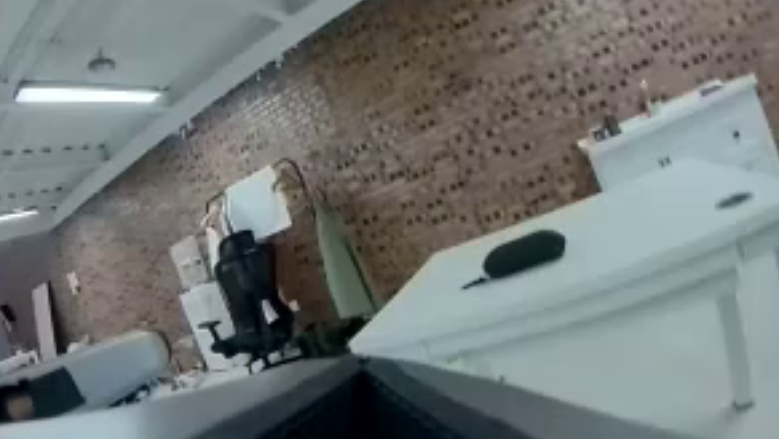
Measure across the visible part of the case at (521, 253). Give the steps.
Actual span ~ 16.2 cm
Edges: (481, 267), (563, 240)
Apparent span = sqrt((563 - 481)**2 + (267 - 240)**2) = 86 px
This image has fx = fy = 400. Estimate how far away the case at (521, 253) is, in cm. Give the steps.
Distance = focal length * actual span / apparent span = 400 * 16.2 / 86 = 75.3 cm
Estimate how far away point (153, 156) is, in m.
4.18
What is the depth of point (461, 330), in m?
0.63
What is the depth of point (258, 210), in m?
2.99
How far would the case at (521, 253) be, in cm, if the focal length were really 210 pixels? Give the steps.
Distance = focal length * actual span / apparent span = 210 * 16.2 / 86 = 39.6 cm
